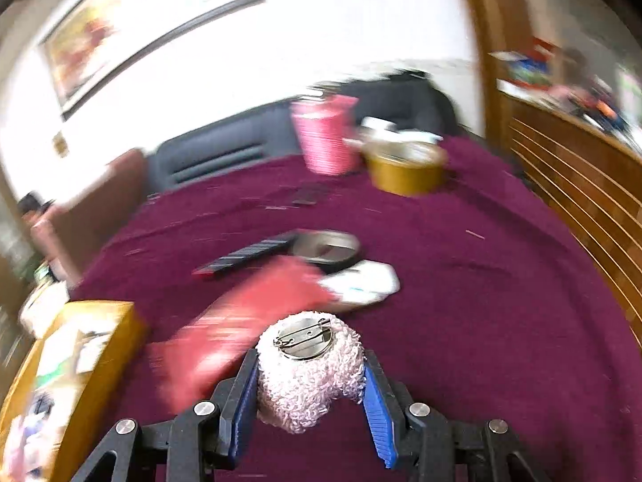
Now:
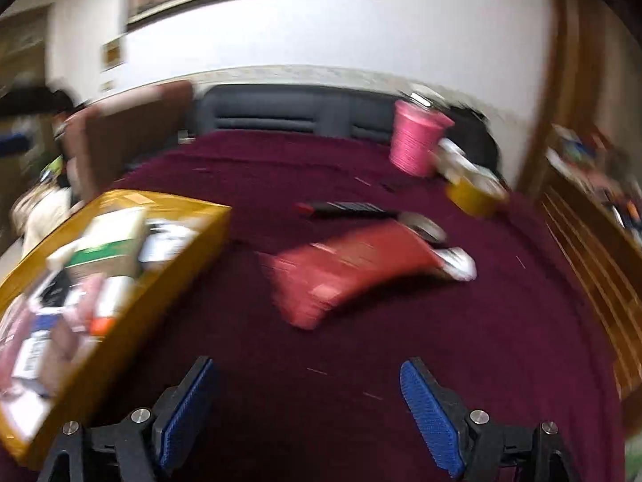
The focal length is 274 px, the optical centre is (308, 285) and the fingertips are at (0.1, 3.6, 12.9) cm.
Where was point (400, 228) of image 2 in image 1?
[283, 267]
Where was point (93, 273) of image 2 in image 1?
[53, 389]
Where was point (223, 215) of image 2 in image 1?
[128, 312]
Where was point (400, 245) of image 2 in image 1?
[279, 290]
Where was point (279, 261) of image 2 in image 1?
[169, 348]
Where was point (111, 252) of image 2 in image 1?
[59, 372]
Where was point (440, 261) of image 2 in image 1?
[335, 291]
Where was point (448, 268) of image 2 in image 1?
[350, 294]
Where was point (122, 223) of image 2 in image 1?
[64, 341]
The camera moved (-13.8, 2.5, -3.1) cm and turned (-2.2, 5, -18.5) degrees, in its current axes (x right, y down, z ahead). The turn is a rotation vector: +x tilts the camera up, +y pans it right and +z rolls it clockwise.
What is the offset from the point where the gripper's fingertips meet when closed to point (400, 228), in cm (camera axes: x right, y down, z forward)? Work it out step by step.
In image 1: (283, 267)
Lens distortion: small
With the camera's turn undone = (283, 267) rotated by (2.2, -5, 18.5) degrees = (268, 245)
Disparity in x = 268 − 400 = -132 px
Pixels from centre = 268 − 308 = -40 px
Depth = (focal length × move right − pixels from centre × move ahead) / disparity = (274 × (-13.8) − (-40) × (-3.1)) / (-132) = (-3781.2 − 124) / (-132) = -3905.2 / (-132) = 29.6 cm
Right of the camera ≈ 10.4 cm
Down from the camera ≈ -6.4 cm
From the fingertips = (right, down, depth) − fingertips = (10.4, -6.4, 29.6) − (0.1, 3.6, 12.9) = (10.3, -10.0, 16.7) cm
Would the fingertips close on that exact spot? no
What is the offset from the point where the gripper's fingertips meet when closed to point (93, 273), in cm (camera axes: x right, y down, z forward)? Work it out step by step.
In image 1: (53, 389)
Lens distortion: too large to triangulate
Depth ≈ 20.6 cm
Right of the camera ≈ -21.1 cm
Down from the camera ≈ -1.2 cm
From the fingertips = (right, down, depth) − fingertips = (-21.1, -1.2, 20.6) − (0.1, 3.6, 12.9) = (-21.2, -4.8, 7.7) cm
Would the fingertips close on that exact spot? no
